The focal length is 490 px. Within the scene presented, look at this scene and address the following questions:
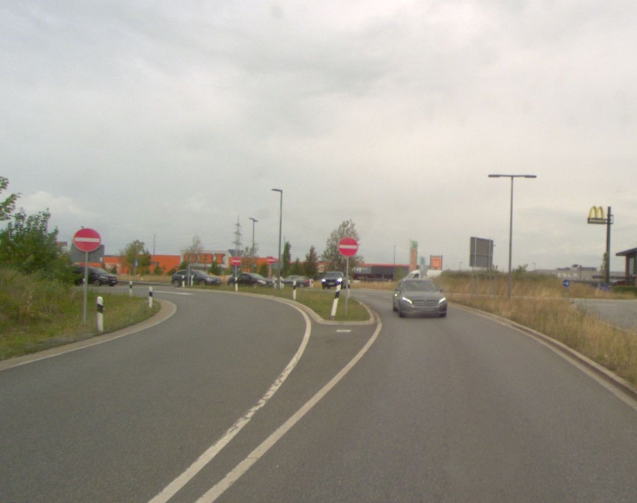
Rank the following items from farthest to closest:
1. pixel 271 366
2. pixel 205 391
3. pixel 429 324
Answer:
1. pixel 429 324
2. pixel 271 366
3. pixel 205 391

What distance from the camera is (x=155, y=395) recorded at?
8.41m

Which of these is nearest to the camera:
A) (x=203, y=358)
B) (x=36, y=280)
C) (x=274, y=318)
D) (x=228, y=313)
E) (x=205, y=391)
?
(x=205, y=391)

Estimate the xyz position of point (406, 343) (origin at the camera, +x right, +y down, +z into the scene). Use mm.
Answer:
(2320, 2346, 12450)

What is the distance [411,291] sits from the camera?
67.0 ft

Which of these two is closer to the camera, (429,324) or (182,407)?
(182,407)

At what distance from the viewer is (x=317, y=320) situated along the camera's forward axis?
17585mm

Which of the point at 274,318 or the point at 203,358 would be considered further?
the point at 274,318

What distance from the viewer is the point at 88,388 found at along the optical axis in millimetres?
9399

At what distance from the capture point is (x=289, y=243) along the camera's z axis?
82.2 m

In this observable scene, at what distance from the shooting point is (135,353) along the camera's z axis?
1289cm

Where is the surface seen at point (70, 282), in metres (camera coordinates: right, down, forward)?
(-13.07, 1.94, 33.59)

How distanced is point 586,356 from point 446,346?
343cm

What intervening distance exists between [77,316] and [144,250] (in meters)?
60.9

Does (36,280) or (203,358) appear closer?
(203,358)

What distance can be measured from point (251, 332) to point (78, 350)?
404cm

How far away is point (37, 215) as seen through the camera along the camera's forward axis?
33.4 m

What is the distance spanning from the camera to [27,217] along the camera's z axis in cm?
3366

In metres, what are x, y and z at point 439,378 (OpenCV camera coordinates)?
(2.07, 2.14, 8.04)

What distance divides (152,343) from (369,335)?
18.3ft

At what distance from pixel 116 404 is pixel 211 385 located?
1311mm

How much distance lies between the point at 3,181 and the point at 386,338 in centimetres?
2672

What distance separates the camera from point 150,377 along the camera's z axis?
32.4 ft
